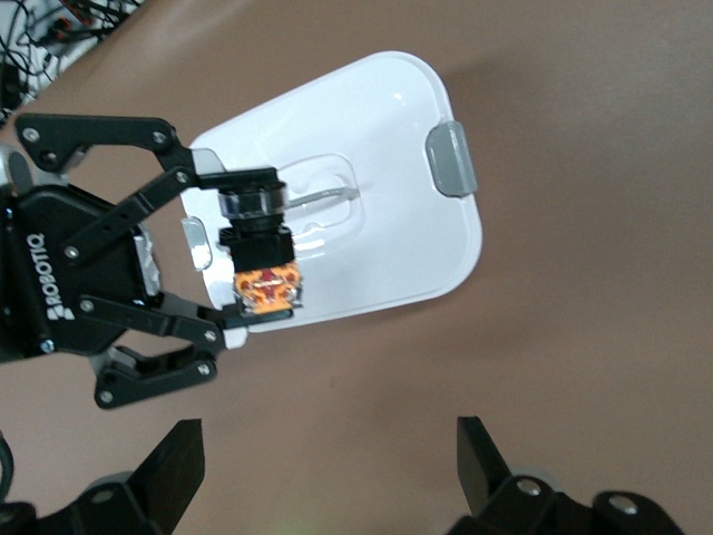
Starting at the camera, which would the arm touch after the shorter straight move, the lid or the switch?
the switch
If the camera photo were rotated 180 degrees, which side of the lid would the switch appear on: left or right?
right
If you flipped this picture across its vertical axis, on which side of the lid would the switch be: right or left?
right
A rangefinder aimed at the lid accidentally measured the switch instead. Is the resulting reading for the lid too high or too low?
too low
